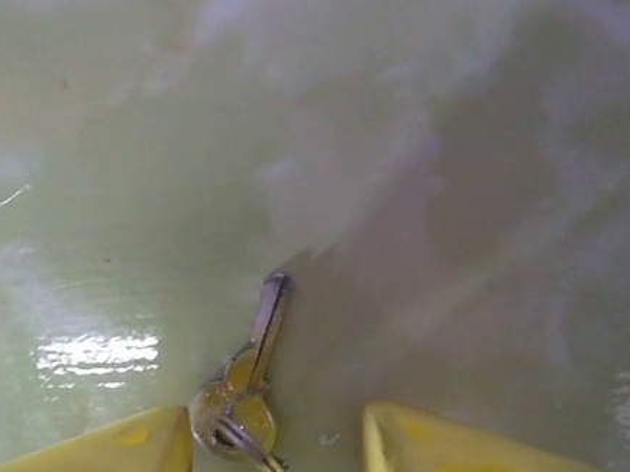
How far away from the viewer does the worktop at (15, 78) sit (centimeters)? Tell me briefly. In camera coordinates, the worktop at (15, 78) has a depth of 8.8 centimeters.
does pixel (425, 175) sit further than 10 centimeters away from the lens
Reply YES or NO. NO
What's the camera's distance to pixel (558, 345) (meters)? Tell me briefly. Looking through the camera, pixel (558, 345) is about 0.090 meters away.
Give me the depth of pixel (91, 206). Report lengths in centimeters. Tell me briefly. Relative to the camera, pixel (91, 206) sits at a depth of 9.2 centimeters.
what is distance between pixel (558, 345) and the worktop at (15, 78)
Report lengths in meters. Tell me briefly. Measured point to point, pixel (558, 345) and the worktop at (15, 78) are 0.097 meters apart.
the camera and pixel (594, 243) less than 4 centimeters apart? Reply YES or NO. NO
